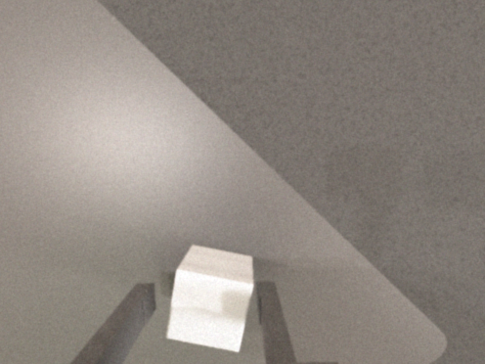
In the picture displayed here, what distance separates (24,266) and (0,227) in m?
0.028

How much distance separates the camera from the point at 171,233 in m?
0.152

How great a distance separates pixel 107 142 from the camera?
147 millimetres

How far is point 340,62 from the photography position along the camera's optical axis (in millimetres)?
141

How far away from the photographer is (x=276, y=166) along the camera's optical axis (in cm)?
14.7

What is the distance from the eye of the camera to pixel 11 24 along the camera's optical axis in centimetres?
14.3

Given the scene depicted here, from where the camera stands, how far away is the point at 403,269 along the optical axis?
151 mm

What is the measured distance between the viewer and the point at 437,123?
143mm

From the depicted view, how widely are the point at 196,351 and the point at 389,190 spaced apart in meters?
0.157

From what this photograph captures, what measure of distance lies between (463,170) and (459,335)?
0.341 ft

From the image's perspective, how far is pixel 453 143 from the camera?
14.4 centimetres

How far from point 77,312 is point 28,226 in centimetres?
6.2

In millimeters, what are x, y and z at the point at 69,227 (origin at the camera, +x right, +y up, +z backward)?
(-105, -28, -153)

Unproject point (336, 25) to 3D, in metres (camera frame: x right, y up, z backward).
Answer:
(0.049, 0.080, -0.140)

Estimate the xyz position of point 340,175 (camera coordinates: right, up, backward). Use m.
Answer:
(0.055, 0.003, -0.147)

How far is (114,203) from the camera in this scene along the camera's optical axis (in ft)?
0.494
